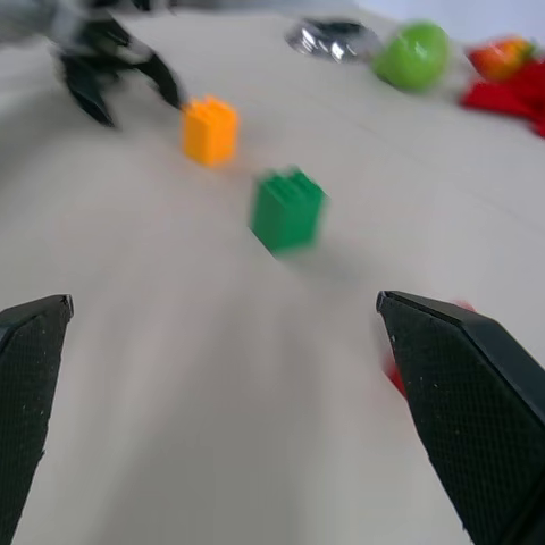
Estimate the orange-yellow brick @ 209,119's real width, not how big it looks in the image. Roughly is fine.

42 mm

